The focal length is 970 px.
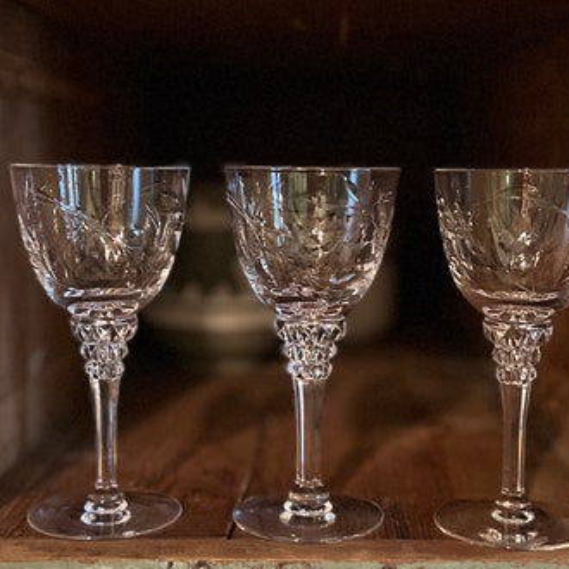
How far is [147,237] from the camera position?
1.85 feet

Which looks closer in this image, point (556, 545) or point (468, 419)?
point (556, 545)

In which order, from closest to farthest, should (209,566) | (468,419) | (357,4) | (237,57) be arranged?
1. (209,566)
2. (357,4)
3. (468,419)
4. (237,57)

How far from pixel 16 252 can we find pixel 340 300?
0.79ft

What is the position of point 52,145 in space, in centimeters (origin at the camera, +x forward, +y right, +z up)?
(73, -17, 10)

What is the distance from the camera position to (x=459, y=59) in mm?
883

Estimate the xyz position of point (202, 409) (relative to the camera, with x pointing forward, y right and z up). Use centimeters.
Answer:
(79, -7, -10)

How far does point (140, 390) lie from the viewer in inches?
33.8

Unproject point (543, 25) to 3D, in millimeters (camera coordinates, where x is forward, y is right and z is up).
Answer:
(675, 182, 181)

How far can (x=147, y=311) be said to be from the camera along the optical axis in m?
0.98

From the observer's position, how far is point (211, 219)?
97 cm

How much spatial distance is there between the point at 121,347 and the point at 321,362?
120 mm

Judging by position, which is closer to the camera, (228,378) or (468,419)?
(468,419)

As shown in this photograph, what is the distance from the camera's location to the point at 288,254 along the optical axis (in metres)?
0.55

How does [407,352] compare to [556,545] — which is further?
[407,352]

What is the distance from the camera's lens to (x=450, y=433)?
73 centimetres

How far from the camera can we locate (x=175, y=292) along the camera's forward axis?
0.97 m

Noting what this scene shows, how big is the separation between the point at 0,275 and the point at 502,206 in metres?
0.32

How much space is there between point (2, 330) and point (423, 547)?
31cm

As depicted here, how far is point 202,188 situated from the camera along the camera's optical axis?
3.26 ft

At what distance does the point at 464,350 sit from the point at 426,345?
0.04 m

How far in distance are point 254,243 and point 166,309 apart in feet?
1.35

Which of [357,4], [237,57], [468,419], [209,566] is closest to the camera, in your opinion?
[209,566]
